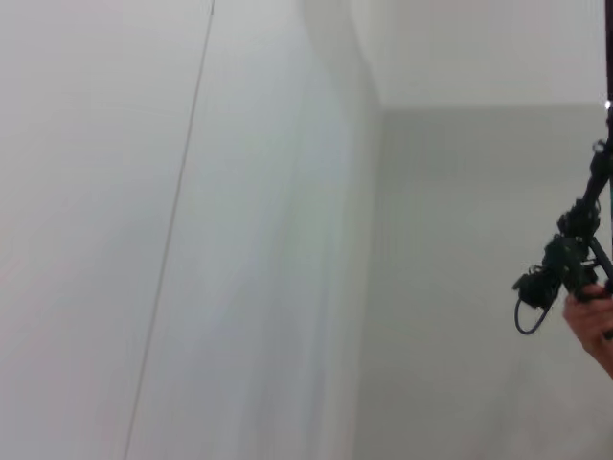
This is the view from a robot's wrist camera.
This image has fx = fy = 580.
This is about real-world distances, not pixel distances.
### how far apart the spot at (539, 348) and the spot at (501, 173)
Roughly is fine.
0.5 metres

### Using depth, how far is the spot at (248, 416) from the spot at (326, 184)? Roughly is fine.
0.6 metres

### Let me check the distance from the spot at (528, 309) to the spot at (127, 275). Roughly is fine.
1.4 metres

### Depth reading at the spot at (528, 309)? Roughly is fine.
1.7 metres

